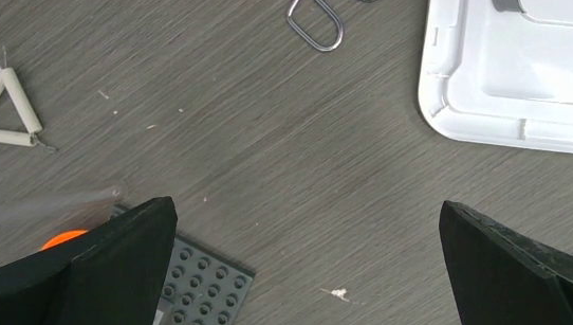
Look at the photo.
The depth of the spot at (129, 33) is 37 cm.
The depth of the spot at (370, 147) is 34 cm.
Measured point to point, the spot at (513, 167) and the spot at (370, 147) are 10 cm apart.
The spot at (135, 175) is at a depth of 38 cm.
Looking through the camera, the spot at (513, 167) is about 32 cm away.
